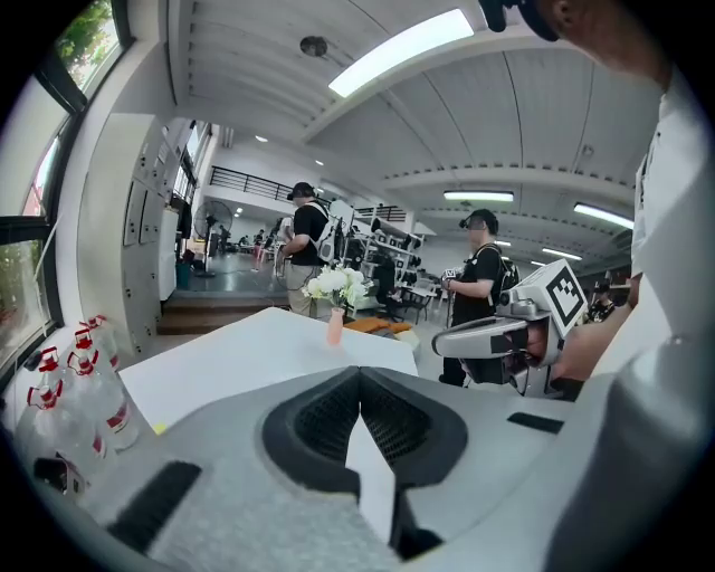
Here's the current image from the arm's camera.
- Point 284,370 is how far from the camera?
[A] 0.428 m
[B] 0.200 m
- [A] 0.428 m
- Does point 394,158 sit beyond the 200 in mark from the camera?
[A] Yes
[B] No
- [B] No
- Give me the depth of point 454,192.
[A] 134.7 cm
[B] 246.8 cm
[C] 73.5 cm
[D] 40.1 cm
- [B] 246.8 cm
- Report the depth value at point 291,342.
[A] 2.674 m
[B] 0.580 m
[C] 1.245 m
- [B] 0.580 m
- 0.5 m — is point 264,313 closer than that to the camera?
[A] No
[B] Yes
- [A] No
